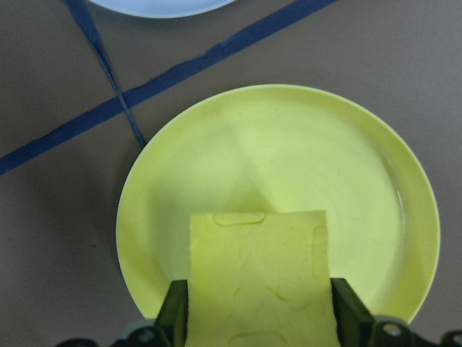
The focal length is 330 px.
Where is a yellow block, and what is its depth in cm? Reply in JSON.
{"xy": [258, 285], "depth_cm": 13.9}
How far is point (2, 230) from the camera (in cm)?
23.8
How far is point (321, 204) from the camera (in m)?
0.206
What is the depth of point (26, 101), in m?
0.215
